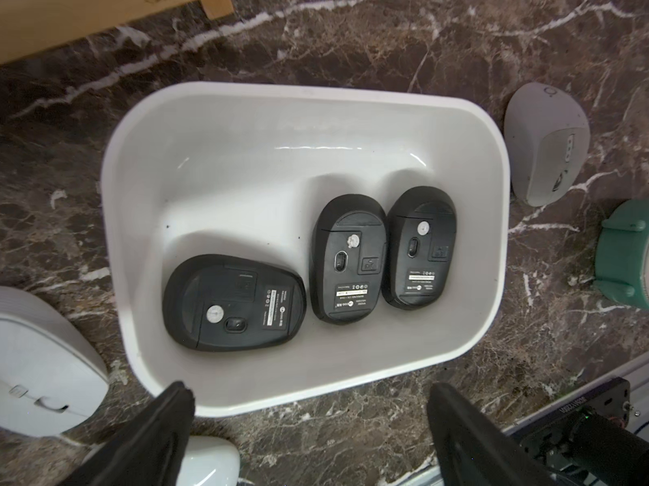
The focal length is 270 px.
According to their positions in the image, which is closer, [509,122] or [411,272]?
[411,272]

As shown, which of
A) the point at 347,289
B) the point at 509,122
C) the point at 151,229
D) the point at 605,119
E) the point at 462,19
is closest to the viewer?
the point at 151,229

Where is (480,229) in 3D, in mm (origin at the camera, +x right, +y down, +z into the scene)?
(118, -10, 214)

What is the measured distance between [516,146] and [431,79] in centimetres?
10.0

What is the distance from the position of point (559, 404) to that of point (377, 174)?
1.209ft

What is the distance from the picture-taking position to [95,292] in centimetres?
17.6

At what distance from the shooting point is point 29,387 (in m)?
0.15

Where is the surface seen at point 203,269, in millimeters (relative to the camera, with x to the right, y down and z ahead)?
(-76, 16, 165)

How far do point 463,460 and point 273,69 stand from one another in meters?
0.22

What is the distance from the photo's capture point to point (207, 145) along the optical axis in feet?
0.59

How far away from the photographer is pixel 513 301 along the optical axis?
30.6 centimetres

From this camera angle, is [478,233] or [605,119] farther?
[605,119]

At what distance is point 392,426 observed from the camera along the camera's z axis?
272 millimetres

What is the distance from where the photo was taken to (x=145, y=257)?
152 millimetres

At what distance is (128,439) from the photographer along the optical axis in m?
0.06

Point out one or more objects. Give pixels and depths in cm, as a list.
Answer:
- white storage box (225, 159): 18.8 cm
- white mouse (544, 143): 24.6 cm

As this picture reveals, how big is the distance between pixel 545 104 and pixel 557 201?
0.357 feet

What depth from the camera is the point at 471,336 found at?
0.20m
